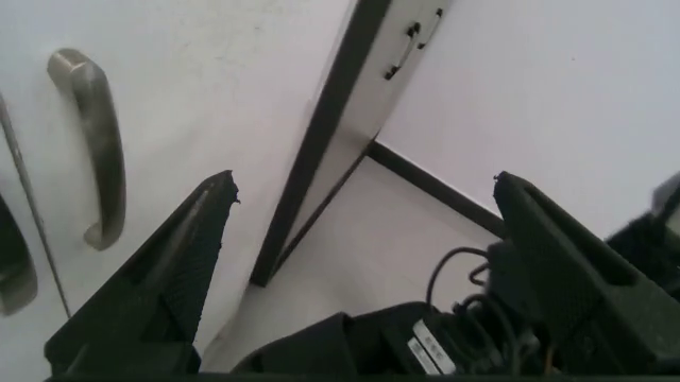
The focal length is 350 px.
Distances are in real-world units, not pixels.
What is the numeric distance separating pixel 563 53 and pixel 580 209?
40.7 centimetres

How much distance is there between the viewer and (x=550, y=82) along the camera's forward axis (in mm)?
764

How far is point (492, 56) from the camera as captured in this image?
78.2 centimetres

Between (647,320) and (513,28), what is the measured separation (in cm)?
84.7

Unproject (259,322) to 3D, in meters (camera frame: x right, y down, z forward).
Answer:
(-0.145, 0.239, 0.646)

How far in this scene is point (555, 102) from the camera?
0.782 meters

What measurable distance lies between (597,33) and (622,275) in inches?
34.49

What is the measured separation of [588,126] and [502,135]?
0.186 meters

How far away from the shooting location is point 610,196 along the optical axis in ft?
2.810

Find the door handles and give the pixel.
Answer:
(91, 149)

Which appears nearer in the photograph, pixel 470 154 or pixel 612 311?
pixel 612 311

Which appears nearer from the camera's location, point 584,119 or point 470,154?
point 584,119

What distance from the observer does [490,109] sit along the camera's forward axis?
856mm

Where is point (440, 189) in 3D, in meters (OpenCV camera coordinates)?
(0.317, -0.020, 1.048)

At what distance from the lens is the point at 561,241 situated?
0.087 metres

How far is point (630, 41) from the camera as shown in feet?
2.312

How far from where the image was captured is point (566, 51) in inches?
28.74

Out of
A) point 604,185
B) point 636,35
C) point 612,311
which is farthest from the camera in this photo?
point 604,185
